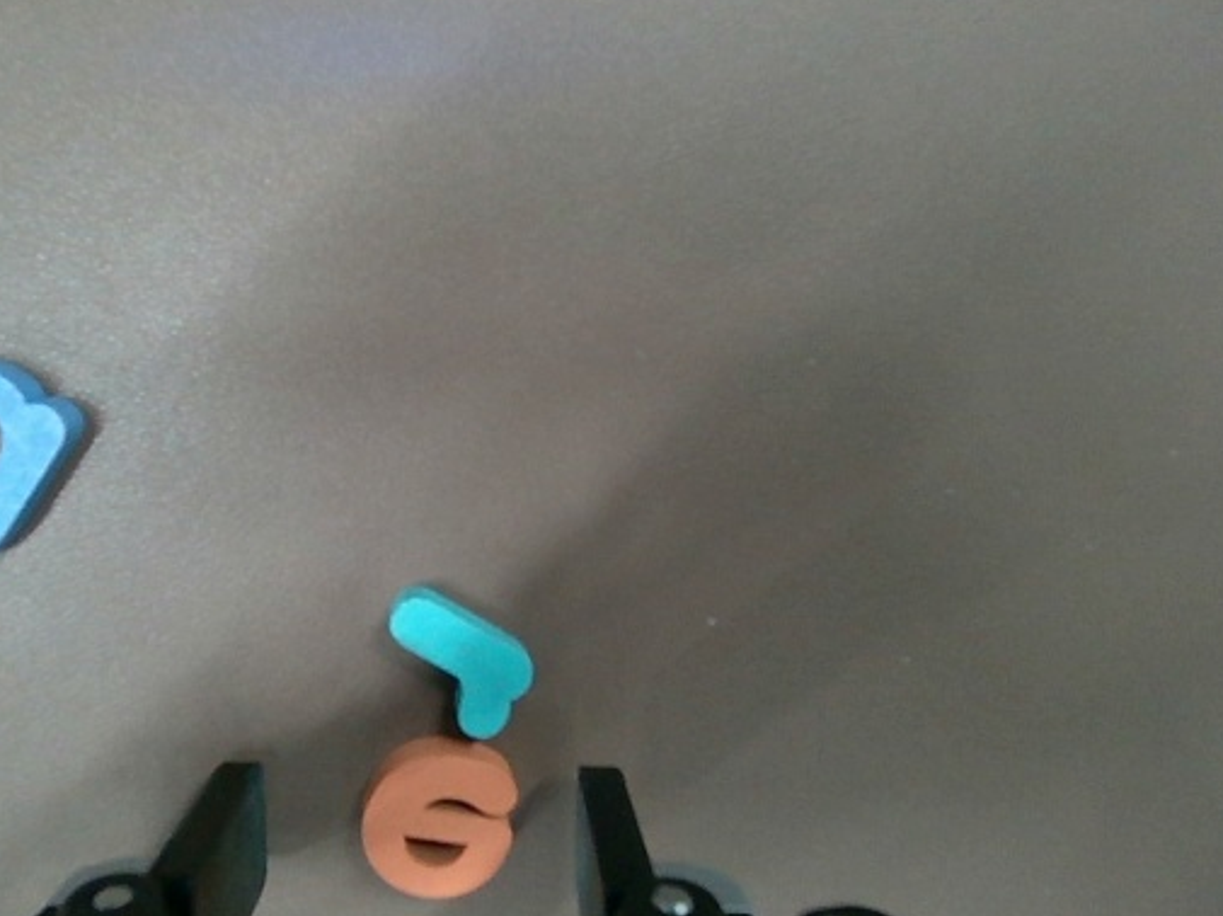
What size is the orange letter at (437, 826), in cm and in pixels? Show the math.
True span ≈ 2.8 cm
Endpoints: (428, 898), (450, 740)
Apparent span = √((450 − 428)² + (898 − 740)²) = 160 px
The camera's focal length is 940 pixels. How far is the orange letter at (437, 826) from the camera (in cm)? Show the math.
Distance = focal length × true span / apparent span = 940 × 2.8 / 160 = 16.4 cm
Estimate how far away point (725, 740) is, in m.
0.166
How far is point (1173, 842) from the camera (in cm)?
17.8
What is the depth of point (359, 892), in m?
0.164
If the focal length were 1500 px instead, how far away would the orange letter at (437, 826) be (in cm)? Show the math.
Distance = focal length × true span / apparent span = 1500 × 2.8 / 160 = 26.2 cm
